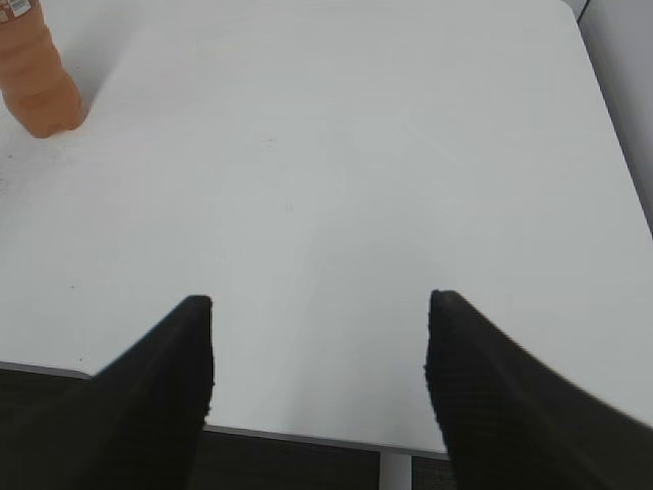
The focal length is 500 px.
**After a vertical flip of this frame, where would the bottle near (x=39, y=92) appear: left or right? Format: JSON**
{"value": "left"}

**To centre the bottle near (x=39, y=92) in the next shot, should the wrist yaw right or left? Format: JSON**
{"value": "left"}

